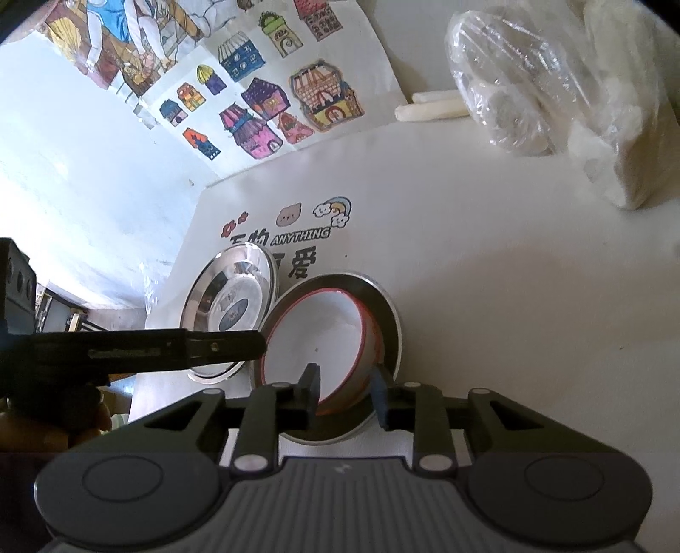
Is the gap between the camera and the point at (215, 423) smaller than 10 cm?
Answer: Yep
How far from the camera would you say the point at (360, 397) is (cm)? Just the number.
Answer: 17.0
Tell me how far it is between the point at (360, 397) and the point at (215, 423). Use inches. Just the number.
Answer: 4.4
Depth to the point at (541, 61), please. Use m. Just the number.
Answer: 0.144
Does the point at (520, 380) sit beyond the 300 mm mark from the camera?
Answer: Nope
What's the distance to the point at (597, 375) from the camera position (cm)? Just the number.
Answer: 15.0
